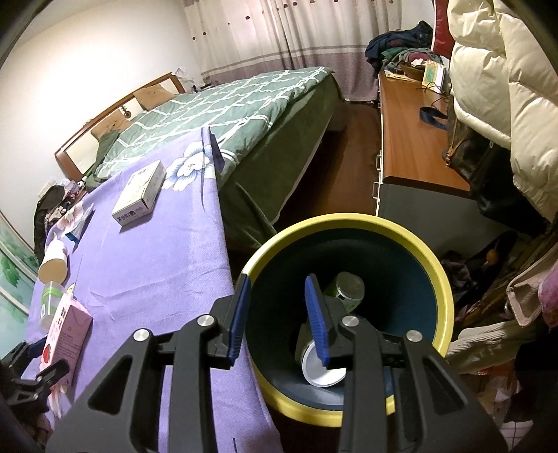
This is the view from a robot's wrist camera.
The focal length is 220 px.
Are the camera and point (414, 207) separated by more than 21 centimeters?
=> Yep
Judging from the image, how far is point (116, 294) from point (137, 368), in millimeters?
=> It's about 216 millimeters.
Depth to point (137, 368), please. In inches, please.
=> Roughly 1.8 inches.
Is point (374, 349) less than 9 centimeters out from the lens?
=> Yep
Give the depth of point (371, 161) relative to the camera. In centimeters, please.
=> The camera is 148.2 centimeters from point (371, 161).
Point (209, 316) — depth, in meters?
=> I'd say 0.078 meters.
